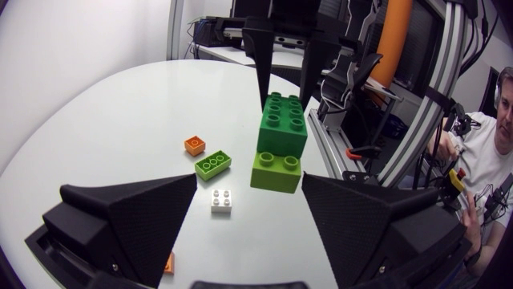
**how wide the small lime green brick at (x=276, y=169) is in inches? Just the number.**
1.2

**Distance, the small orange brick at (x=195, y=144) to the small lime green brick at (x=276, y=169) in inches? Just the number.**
10.7

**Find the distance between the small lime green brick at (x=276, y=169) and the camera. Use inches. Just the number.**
4.3

